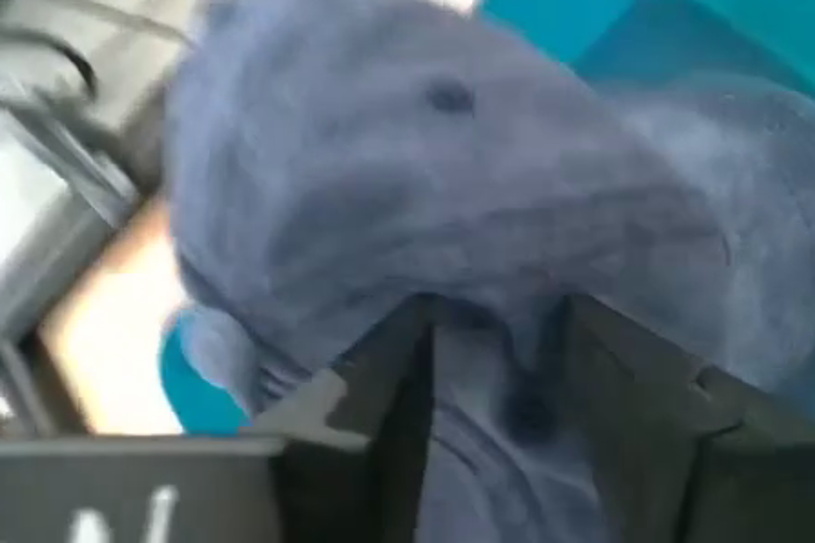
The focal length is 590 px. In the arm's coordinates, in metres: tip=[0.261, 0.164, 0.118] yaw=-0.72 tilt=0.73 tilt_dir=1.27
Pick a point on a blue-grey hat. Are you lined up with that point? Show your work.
Blue-grey hat: pixel (443, 161)
Spot straight below the gripper: (502, 323)
Error right in the picture ≈ -0.005 m
Error up in the picture ≈ 0.027 m
Picture right, in the arm's axes = (cos(yaw), sin(yaw)) = (cos(-0.72), sin(-0.72)) = (0.752, -0.659)
Picture up, in the arm's axes = (-sin(yaw), cos(yaw)) = (0.659, 0.752)
Move = error right · picture right + error up · picture up = -0.005 · (0.752, -0.659) + 0.027 · (0.659, 0.752) = (0.014, 0.024) m
New position = tip + move = (0.261, 0.164) + (0.014, 0.024) = (0.275, 0.188) m
Length of the move = √(0.014² + 0.024²) = 0.028 m
Lined up (within 0.02 m)? 0.028 ≥ 0.02, so no
